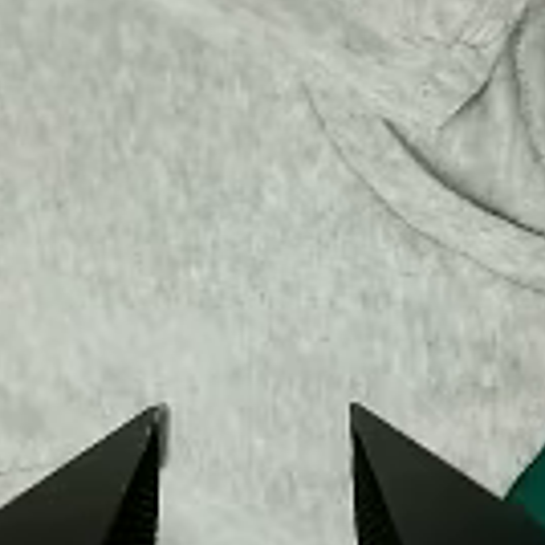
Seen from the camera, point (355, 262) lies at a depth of 0.309 metres.
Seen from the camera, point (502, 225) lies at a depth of 0.293 metres.
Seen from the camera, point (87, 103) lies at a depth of 0.313 metres.
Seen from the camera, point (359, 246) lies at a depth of 0.308 metres.
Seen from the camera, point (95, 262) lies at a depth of 0.329 metres.
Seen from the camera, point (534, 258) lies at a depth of 0.293 metres.
